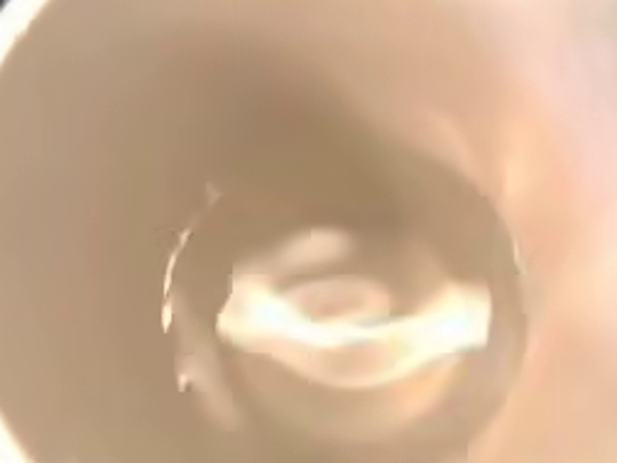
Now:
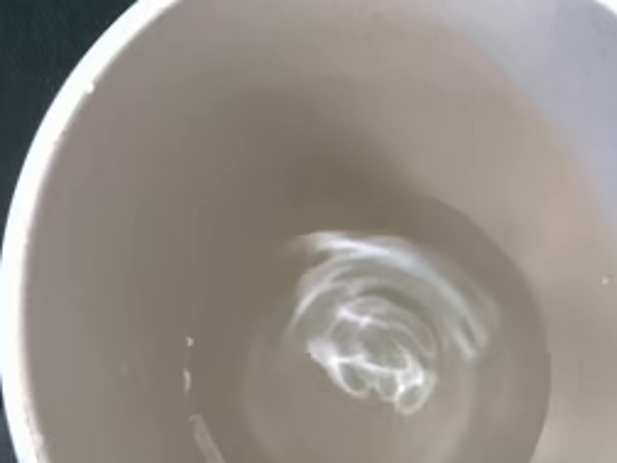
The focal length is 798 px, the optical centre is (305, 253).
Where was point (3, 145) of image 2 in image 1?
out of view
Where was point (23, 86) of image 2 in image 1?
hidden
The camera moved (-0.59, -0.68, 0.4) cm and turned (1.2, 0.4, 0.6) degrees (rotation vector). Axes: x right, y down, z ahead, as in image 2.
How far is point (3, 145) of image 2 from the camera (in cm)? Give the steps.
Match in image 1: out of view, so can't triangulate
Estimated depth ≈ 19.6 cm
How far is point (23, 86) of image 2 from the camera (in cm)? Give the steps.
Match in image 1: hidden, so can't triangulate
Estimated depth ≈ 20.0 cm
